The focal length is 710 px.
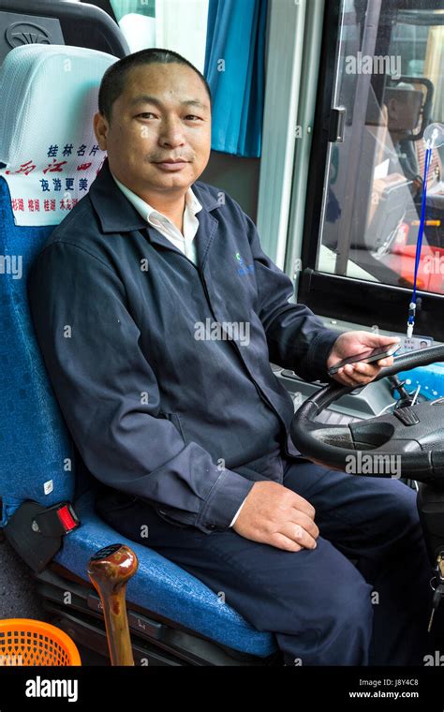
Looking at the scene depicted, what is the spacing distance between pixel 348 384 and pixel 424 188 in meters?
1.20

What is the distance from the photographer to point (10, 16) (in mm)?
1361

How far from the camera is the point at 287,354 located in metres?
1.54

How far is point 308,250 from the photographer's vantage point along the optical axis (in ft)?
8.27

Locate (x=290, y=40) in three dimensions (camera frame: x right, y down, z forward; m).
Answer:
(0.21, -0.98, 2.22)

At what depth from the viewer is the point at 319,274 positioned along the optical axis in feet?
8.25

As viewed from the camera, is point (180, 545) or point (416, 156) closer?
point (180, 545)

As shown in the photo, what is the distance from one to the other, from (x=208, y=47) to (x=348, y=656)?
2018 mm

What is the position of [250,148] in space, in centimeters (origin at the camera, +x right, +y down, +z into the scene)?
(10, -72, 247)

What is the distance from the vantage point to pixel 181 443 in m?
1.19

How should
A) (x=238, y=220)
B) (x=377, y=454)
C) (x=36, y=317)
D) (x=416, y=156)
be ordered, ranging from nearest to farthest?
(x=377, y=454), (x=36, y=317), (x=238, y=220), (x=416, y=156)

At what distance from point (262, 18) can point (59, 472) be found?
173 cm

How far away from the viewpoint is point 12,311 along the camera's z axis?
1.17m

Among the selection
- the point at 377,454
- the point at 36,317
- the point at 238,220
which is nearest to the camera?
the point at 377,454

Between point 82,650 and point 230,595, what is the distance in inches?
14.7

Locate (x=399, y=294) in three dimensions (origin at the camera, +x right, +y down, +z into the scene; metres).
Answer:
(0.59, -0.20, 2.37)

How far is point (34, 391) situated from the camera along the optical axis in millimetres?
1186

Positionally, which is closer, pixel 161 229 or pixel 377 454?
pixel 377 454

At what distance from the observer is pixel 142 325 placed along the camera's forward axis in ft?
3.99

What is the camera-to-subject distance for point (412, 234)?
2400 millimetres

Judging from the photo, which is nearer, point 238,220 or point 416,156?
point 238,220

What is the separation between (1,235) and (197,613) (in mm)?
683

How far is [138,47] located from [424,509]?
237cm
